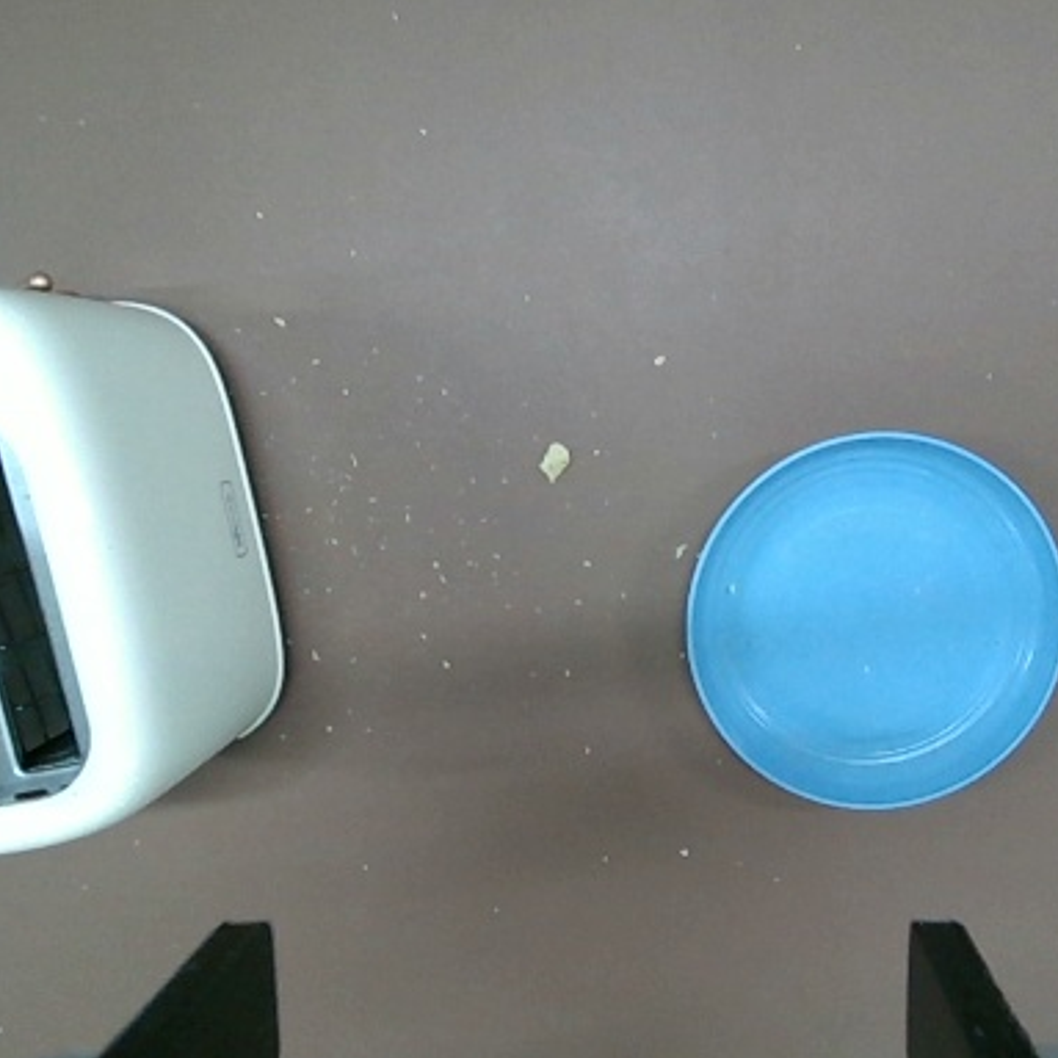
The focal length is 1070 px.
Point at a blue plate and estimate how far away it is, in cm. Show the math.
Position in the image: (879, 617)
Opposite edges: (878, 435), (878, 808)
Apparent size = 808 - 435 = 373 px
Actual size ≈ 19.8 cm
Depth = focal length * actual size / apparent size = 1070 * 19.8 / 373 = 56.8 cm
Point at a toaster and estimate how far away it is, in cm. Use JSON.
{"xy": [51, 432], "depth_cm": 39.7}
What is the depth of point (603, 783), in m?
0.584
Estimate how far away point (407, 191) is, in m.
0.542
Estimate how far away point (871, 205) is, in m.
0.547
